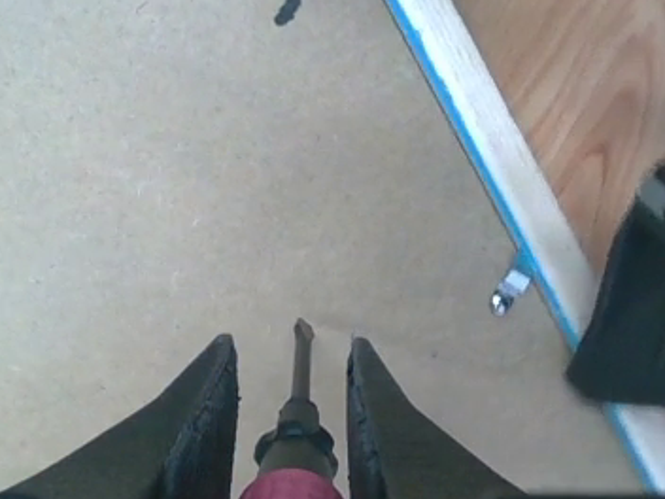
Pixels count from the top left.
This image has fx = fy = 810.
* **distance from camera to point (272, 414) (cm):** 24.8
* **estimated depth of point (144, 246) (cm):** 24.6
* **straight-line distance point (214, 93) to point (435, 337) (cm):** 10.1
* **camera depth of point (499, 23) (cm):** 25.8
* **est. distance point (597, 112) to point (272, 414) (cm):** 14.2
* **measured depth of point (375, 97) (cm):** 24.7
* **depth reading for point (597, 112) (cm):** 26.5
